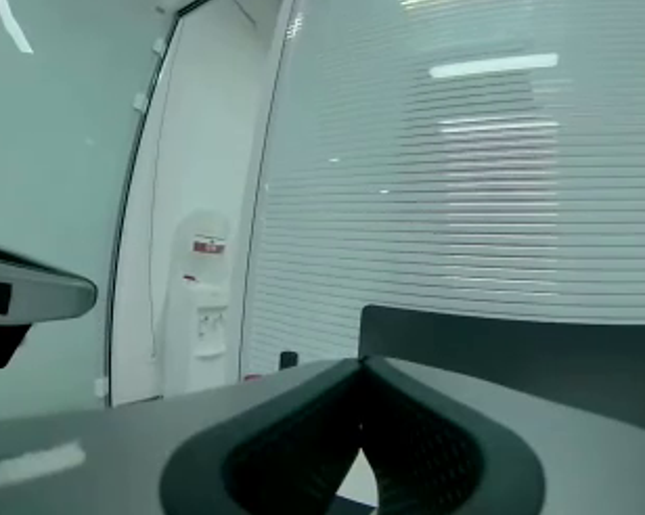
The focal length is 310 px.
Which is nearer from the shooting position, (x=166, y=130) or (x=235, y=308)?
(x=235, y=308)

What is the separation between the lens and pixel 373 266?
2.291 ft

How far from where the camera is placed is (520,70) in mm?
525

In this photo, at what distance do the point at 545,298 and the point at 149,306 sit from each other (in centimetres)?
208.4

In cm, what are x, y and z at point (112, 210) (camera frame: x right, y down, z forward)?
(-105.8, -20.4, 145.7)

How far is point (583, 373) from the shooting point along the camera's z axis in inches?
17.03

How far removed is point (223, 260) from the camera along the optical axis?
7.029ft

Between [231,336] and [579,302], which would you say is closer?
[579,302]

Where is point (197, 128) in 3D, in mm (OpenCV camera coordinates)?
(-889, -869, 2046)

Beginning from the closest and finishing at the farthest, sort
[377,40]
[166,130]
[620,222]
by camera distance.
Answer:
[620,222] < [377,40] < [166,130]

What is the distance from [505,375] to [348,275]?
38.9 cm

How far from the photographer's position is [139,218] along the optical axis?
5.963ft

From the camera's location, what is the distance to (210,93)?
2069 mm

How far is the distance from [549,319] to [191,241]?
6.627 ft

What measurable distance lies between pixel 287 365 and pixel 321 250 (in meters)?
0.281

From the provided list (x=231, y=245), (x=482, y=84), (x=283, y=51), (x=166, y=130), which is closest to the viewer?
(x=482, y=84)

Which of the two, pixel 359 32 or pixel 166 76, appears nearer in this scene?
pixel 359 32

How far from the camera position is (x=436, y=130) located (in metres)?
0.628

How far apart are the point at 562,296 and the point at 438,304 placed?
9.38 inches

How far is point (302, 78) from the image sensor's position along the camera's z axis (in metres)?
0.853

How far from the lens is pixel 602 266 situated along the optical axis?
0.448 metres

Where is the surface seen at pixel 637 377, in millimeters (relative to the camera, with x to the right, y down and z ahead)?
(518, 230, 378)

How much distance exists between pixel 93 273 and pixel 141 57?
3.720 ft
